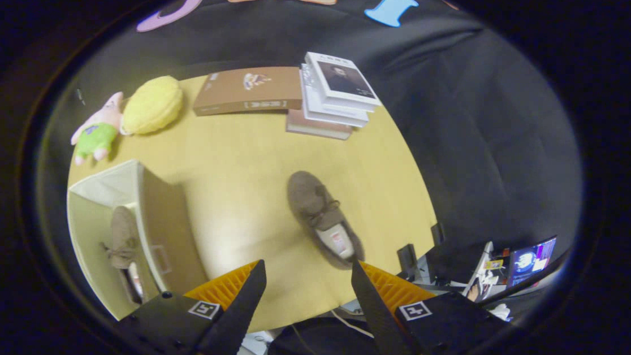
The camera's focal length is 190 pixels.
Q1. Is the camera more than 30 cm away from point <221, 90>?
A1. Yes

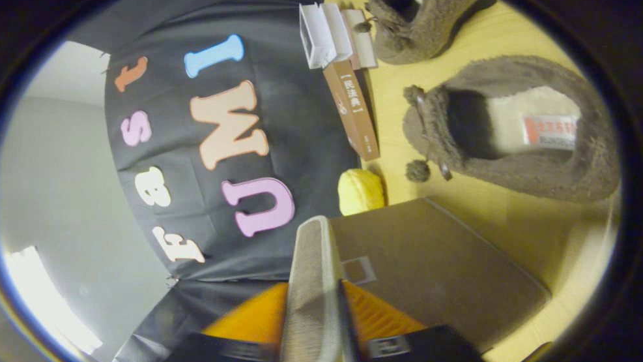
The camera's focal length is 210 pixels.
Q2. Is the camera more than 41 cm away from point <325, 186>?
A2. Yes

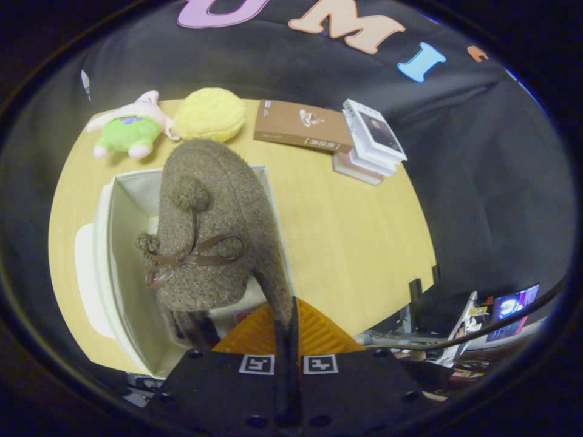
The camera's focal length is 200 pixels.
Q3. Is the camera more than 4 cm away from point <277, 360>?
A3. Yes

